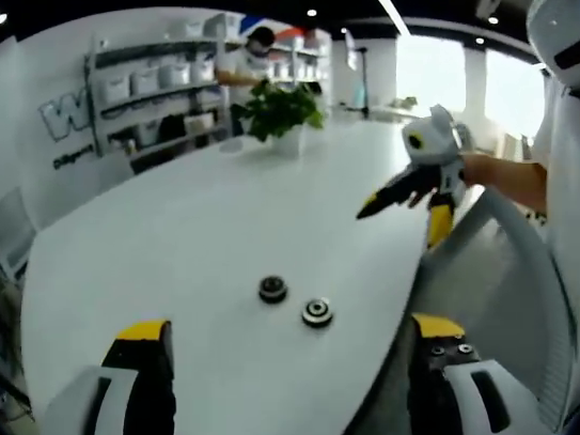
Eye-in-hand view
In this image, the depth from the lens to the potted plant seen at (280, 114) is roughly 81.7 centimeters.
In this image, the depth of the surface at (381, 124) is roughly 164.6 centimeters.
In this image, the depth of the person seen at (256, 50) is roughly 150.9 centimeters.
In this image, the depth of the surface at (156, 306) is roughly 30.5 centimeters.
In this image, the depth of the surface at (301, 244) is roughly 43.0 centimeters.
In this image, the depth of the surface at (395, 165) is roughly 78.9 centimeters.
